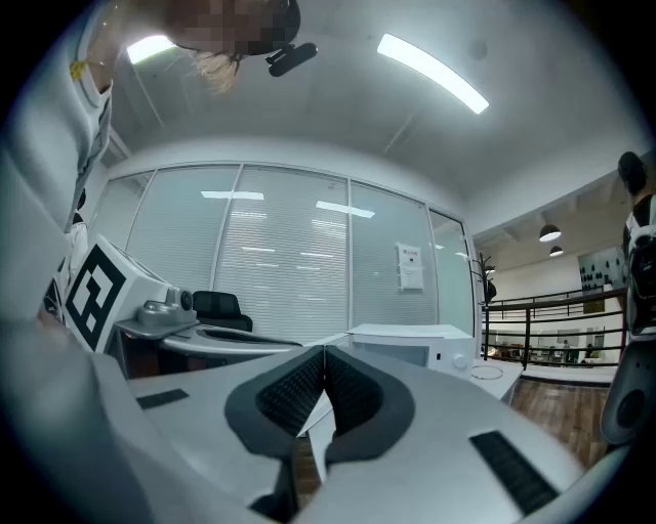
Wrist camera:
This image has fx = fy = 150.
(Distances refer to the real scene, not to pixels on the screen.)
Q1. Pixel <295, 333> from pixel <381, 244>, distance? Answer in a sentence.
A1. Between pixel <295, 333> and pixel <381, 244>, the distance is 3.6 ft.

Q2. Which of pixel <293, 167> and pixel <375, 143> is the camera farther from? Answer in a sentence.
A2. For pixel <293, 167> versus pixel <375, 143>, the deeper object is pixel <375, 143>.

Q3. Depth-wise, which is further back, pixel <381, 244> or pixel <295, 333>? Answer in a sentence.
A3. Comparing pixel <381, 244> with pixel <295, 333>, the object at greater depth is pixel <381, 244>.

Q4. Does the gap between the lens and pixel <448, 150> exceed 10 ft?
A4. no

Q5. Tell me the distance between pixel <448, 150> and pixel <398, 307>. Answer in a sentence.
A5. Going straight from pixel <448, 150> to pixel <398, 307> covers 7.8 ft.

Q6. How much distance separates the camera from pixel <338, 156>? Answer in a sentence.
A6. The camera depth at pixel <338, 156> is 5.0 ft.

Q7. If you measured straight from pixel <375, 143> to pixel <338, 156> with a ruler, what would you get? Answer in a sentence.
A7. Pixel <338, 156> lies at a distance from pixel <375, 143> of about 2.0 ft.

